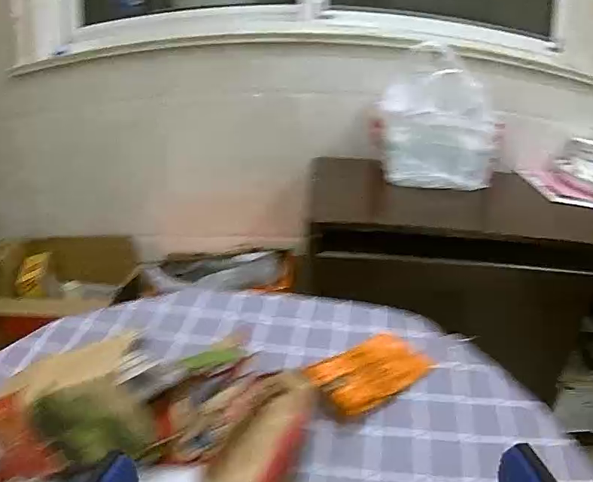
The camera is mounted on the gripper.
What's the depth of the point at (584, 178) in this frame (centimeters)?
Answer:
97.5 centimeters.
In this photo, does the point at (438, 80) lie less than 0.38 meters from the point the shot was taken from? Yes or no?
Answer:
No.
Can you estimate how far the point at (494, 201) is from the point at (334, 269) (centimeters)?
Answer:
38.1 centimeters.
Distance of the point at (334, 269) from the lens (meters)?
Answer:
0.790 meters.
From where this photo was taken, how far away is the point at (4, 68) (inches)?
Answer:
41.6 inches.
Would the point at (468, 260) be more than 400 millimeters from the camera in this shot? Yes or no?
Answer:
Yes.
